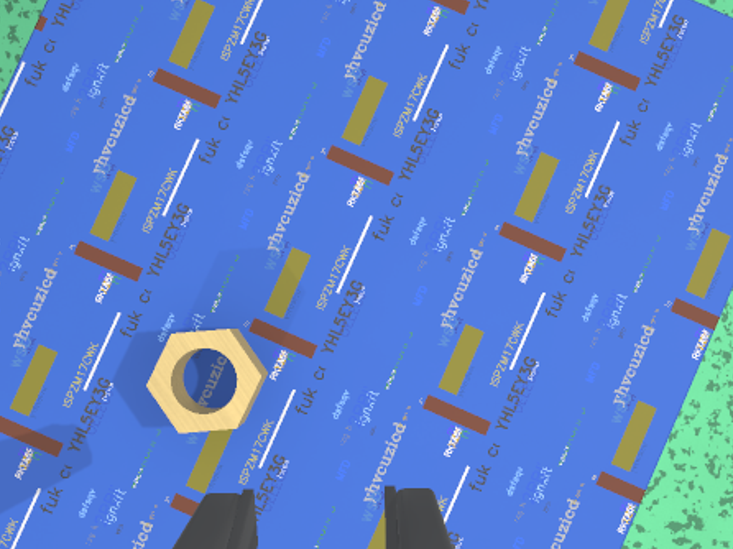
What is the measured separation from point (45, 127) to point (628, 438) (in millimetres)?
182

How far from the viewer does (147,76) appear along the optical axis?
0.734ft

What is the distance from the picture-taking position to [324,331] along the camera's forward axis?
22.0cm

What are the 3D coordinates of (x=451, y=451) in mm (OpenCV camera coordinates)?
(23, 49, 218)

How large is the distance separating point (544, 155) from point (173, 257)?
10.6cm

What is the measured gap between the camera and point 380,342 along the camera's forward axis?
0.219 m

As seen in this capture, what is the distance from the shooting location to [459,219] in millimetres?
221

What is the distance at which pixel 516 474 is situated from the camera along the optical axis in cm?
21.7

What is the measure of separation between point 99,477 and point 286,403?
0.055 metres

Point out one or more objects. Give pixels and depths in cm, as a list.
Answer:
- box [380,240]: 22.1 cm
- nut [178,395]: 20.9 cm

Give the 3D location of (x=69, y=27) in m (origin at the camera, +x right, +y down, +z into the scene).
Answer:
(-0.082, -0.068, 0.225)

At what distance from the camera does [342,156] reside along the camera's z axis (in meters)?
0.222

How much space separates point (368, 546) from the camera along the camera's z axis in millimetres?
216

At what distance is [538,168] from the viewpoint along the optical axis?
0.222 metres
